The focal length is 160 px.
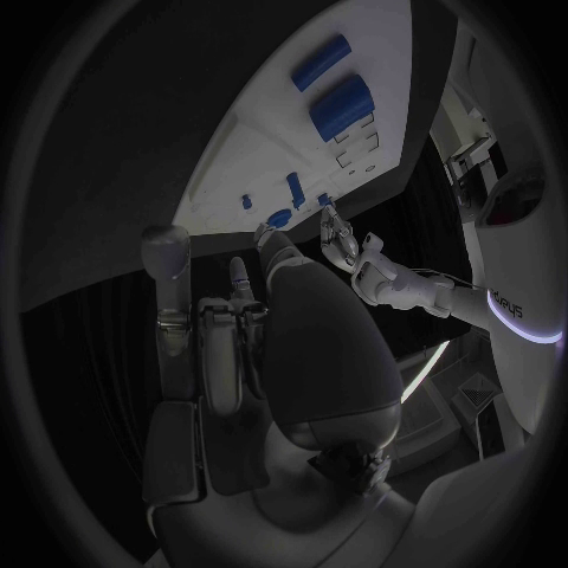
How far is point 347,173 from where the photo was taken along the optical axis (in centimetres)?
27.5

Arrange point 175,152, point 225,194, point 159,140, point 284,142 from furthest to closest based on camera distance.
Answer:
point 225,194 > point 284,142 > point 175,152 > point 159,140

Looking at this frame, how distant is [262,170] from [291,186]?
4.9 centimetres

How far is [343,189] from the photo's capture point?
35.8 centimetres

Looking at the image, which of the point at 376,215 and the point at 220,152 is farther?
the point at 376,215

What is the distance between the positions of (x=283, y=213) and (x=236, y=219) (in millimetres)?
113

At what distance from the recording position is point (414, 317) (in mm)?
1010

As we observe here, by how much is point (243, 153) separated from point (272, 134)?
38 millimetres

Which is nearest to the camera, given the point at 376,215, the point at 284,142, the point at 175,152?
the point at 175,152

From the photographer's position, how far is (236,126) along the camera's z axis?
11.3 cm

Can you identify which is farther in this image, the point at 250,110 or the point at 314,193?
the point at 314,193

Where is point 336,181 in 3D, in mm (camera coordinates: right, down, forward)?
(121, -173, 300)

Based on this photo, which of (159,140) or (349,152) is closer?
(159,140)

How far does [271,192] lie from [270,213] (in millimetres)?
108

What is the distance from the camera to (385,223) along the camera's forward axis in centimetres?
104.9

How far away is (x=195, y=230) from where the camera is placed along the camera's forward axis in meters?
0.275

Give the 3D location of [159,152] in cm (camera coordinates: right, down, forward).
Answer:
(-12.5, -10.9, 11.5)

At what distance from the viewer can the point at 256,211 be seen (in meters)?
0.312

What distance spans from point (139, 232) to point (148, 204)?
0.068 m

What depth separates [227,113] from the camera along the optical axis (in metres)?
0.113

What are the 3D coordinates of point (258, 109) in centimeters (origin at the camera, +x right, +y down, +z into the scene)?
(-2.0, -13.1, 11.5)

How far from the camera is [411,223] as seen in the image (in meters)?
1.000

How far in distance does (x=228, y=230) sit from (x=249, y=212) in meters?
0.069
